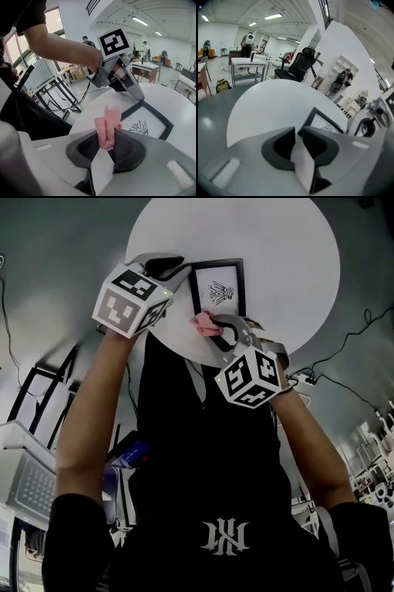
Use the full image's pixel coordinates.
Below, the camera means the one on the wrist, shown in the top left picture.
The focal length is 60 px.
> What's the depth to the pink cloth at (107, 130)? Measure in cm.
7.5 cm
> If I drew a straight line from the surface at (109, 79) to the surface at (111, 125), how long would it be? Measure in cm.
12.1 cm
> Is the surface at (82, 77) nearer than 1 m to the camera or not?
No
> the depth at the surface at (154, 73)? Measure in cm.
99.7 cm
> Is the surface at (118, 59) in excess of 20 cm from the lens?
No
